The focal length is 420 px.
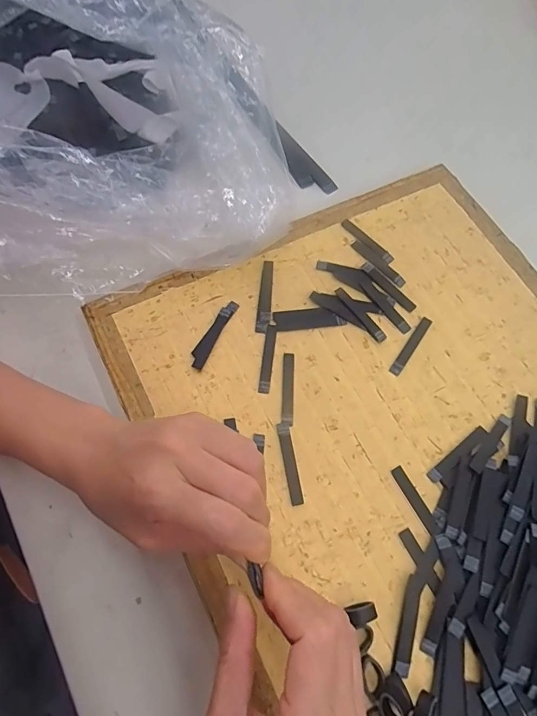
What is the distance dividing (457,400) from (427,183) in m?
0.232

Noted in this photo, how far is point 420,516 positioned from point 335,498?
0.063m

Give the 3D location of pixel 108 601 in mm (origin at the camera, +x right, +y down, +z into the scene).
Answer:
(-112, 170, 291)

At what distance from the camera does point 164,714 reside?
26.7cm

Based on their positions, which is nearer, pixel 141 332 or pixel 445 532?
pixel 445 532

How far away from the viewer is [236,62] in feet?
1.223

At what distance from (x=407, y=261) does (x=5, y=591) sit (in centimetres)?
46.2

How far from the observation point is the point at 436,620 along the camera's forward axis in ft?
0.914

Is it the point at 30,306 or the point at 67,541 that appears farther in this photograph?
the point at 30,306

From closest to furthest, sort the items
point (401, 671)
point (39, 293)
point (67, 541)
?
point (401, 671), point (67, 541), point (39, 293)

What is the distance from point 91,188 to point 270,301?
0.167 meters

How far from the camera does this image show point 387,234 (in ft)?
1.307

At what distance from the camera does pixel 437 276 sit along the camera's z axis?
38.4 centimetres

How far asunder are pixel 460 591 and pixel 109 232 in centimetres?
37.9

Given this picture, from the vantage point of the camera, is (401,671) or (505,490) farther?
(505,490)

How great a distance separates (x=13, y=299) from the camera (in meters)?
0.354

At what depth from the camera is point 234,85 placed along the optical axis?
1.216 ft

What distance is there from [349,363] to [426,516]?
130mm

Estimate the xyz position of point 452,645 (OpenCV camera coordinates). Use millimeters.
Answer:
(120, 188, 272)

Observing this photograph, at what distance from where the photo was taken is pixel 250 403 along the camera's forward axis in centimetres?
33.2

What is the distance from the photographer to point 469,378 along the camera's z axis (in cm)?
34.8

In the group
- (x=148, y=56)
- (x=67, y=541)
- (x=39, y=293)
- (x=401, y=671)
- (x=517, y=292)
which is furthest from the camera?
(x=148, y=56)

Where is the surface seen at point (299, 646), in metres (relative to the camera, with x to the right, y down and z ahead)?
(0.014, 0.127, 0.184)
